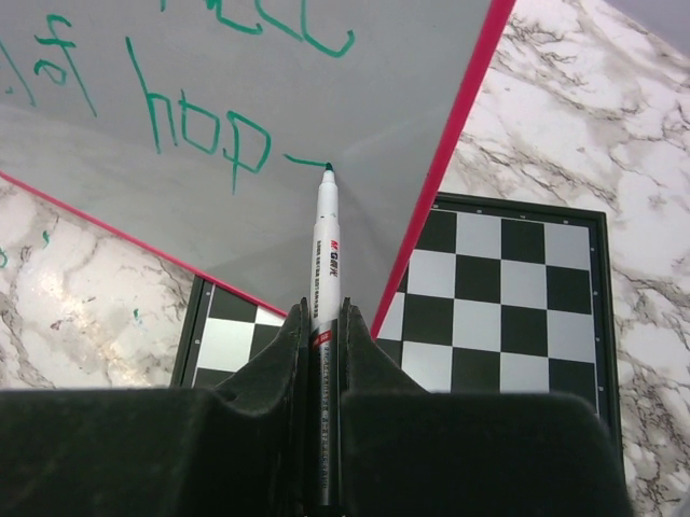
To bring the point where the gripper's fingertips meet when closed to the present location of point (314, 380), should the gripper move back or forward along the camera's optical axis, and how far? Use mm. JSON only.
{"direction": "back", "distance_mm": 53}

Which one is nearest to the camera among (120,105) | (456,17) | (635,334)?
(456,17)

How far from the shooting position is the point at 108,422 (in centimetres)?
3.2

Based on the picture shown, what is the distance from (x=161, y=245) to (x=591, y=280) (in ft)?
1.069

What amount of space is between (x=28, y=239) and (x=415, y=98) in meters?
0.349

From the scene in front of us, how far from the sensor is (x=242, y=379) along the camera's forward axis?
0.270 ft

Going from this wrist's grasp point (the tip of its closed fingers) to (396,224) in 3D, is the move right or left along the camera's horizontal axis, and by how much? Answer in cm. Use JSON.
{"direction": "right", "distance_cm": 2.7}

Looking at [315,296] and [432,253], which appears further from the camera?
[432,253]

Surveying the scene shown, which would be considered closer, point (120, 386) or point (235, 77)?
point (235, 77)

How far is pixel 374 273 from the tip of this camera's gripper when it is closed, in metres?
0.076

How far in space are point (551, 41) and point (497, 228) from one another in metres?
0.231

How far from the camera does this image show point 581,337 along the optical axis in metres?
0.311

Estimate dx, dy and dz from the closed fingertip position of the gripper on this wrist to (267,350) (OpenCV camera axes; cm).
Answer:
(-1.3, 0.1, -5.0)

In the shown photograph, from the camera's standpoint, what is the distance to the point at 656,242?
35.7 centimetres

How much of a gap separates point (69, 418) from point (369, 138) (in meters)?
0.147

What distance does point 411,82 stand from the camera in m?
0.144

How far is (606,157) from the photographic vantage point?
0.382 meters

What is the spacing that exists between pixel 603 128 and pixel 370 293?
12.14 inches

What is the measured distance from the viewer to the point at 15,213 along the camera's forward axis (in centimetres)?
34.9

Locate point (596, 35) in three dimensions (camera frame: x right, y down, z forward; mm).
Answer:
(253, -231, 426)

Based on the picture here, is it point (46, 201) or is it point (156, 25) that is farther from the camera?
point (46, 201)

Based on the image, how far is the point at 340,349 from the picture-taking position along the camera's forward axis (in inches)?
3.98

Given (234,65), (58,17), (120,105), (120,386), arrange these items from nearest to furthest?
(234,65) < (58,17) < (120,105) < (120,386)

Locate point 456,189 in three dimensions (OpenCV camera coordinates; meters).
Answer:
(0.094, -0.062, 0.367)

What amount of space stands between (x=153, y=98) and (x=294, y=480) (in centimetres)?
19.8

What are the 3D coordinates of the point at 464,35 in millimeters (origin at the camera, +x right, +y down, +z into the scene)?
(35, -69, 128)

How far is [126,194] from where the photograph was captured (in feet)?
0.917
